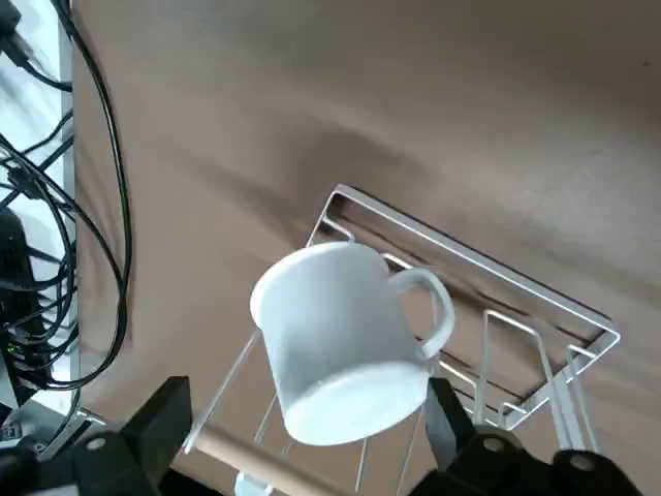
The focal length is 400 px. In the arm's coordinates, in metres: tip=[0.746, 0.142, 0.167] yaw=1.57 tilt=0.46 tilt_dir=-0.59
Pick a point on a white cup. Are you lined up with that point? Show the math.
White cup: at (346, 346)
Where the gripper would land: (311, 383)
Gap right in the picture ≈ 0.011 m
Gap up in the picture ≈ 0.011 m
Picture right, in the arm's axes = (cos(yaw), sin(yaw)) = (cos(1.57), sin(1.57)) = (0.001, 1.000)
Picture up, in the arm's axes = (-sin(yaw), cos(yaw)) = (-1.000, 0.001)
Move = gap right × picture right + gap up × picture up = 0.011 × (0.001, 1.000) + 0.011 × (-1.000, 0.001) = (-0.011, 0.011) m
Target = tip + move = (0.746, 0.142) + (-0.011, 0.011) = (0.735, 0.153) m
Length of the move = √((-0.011)² + 0.011²) = 0.016 m
Lined up (within 0.02 m)? 0.016 < 0.02, so yes
